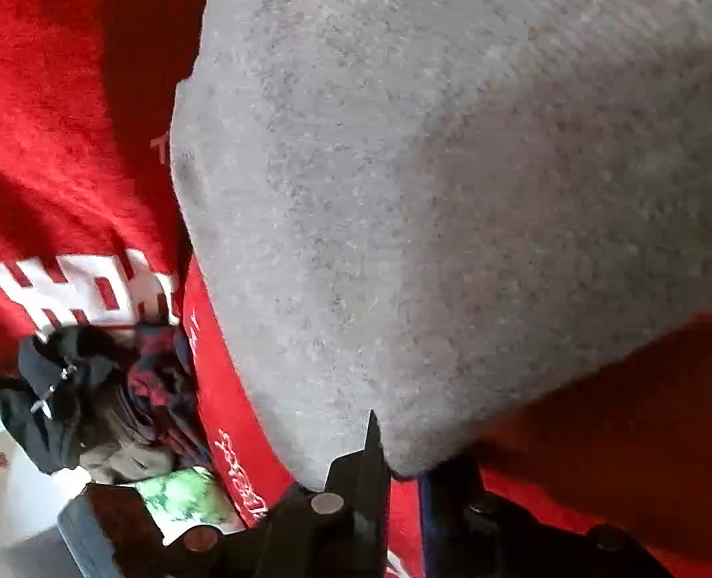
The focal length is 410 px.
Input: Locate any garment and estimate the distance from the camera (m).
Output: 511,146, 0.076 metres
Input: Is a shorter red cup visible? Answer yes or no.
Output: No
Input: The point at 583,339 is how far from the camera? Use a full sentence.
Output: The camera depth at the point at 583,339 is 0.075 metres.
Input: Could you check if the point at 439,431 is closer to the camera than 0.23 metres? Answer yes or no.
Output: Yes
